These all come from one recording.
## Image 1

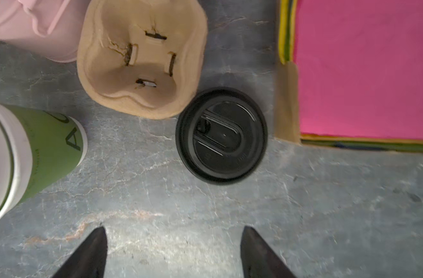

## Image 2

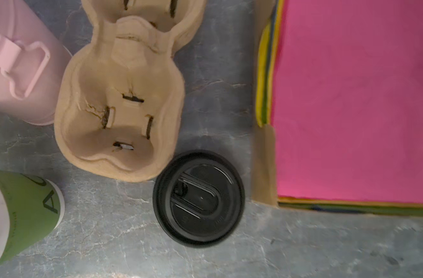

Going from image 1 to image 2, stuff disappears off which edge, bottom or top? Bottom.
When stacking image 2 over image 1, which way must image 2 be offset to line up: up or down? Up.
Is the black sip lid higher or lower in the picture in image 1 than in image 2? Higher.
